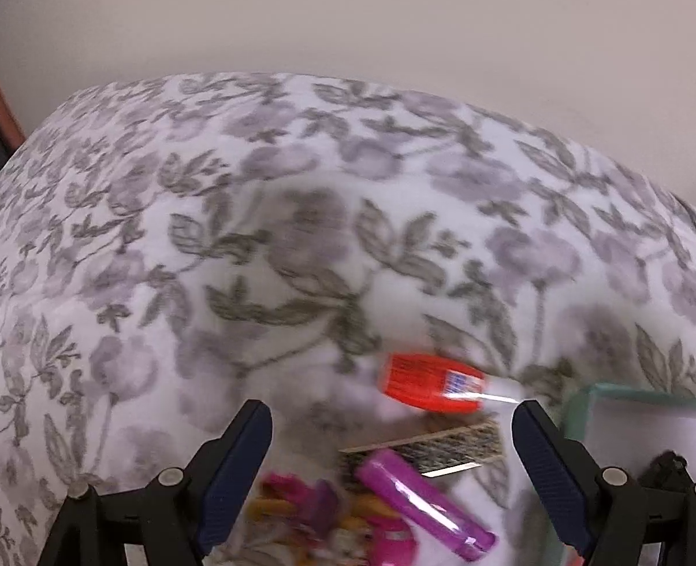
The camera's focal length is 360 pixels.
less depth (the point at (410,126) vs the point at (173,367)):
The point at (173,367)
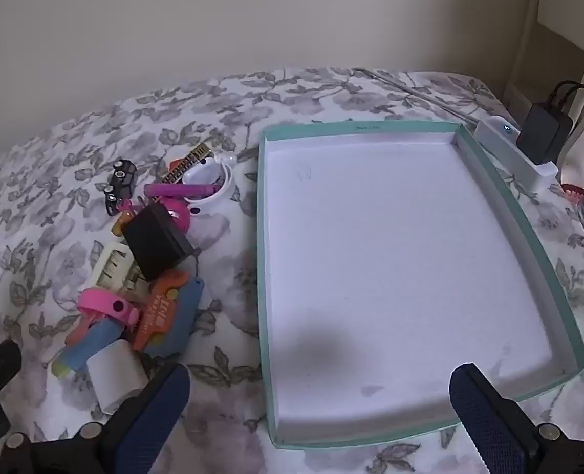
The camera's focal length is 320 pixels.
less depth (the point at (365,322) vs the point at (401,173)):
The point at (365,322)
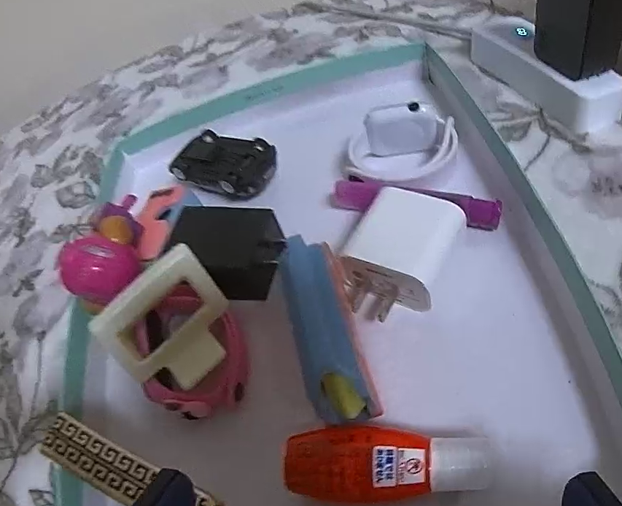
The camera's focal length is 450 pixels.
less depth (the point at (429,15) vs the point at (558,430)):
The point at (558,430)
